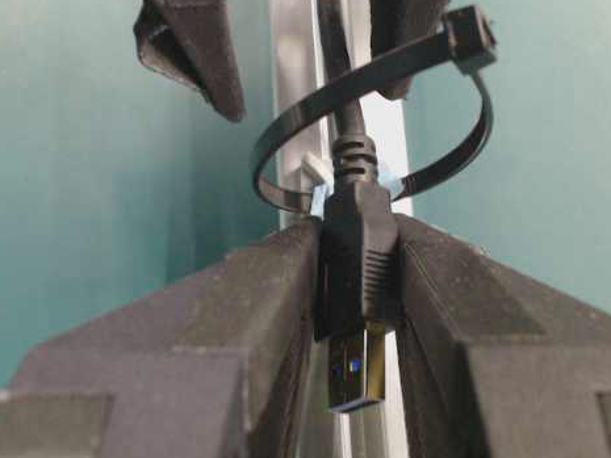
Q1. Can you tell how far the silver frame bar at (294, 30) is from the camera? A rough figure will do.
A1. Around 210 mm

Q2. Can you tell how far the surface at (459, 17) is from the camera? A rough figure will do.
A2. Around 118 mm

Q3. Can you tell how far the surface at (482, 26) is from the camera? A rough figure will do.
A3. Around 118 mm

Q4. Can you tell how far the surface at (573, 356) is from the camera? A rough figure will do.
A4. Around 77 mm

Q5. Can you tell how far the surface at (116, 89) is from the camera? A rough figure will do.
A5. Around 227 mm

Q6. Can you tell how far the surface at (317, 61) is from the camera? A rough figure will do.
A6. Around 204 mm

